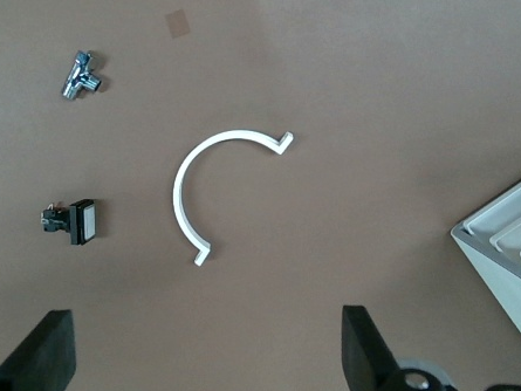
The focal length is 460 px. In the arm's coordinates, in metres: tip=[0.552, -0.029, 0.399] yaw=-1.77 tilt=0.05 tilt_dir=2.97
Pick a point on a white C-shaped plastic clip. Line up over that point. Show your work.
White C-shaped plastic clip: at (231, 135)
Going straight down, the gripper lands at: (230, 152)
Error right in the image: about 0.002 m
Error up in the image: about 0.023 m
Image right, in the arm's axes = (cos(yaw), sin(yaw)) = (cos(-1.77), sin(-1.77)) = (-0.198, -0.980)
Image up, in the arm's axes = (-sin(yaw), cos(yaw)) = (0.980, -0.198)
Move = error right * image right + error up * image up = 0.002 * (-0.198, -0.980) + 0.023 * (0.980, -0.198) = (0.022, -0.007) m
New position = tip + move = (0.552, -0.029) + (0.022, -0.007) = (0.574, -0.036) m
Length of the move = sqrt(0.022^2 + (-0.007)^2) = 0.023 m
Lined up before moving (within 0.02 m)? 0.023 >= 0.02, so no
